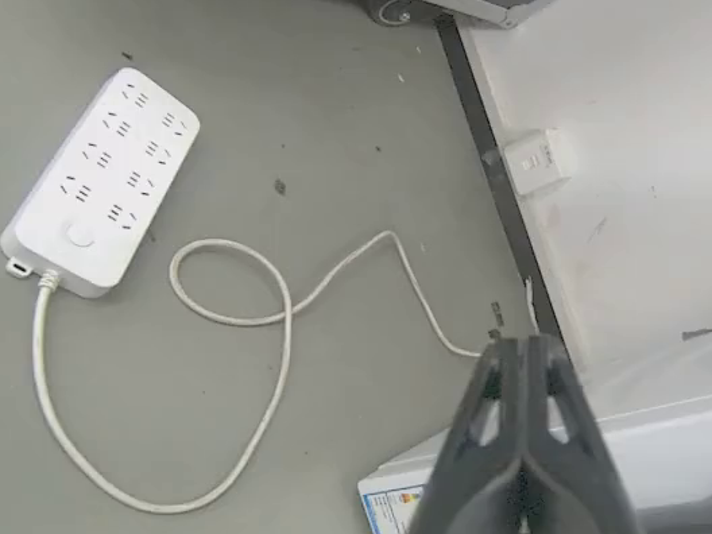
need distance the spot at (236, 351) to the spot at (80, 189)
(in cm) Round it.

Around 22 cm

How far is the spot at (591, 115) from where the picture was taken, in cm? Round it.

Around 113 cm

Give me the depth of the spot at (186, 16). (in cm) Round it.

Around 90 cm

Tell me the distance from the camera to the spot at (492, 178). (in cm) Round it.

Around 126 cm

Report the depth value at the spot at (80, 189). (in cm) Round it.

Around 70 cm

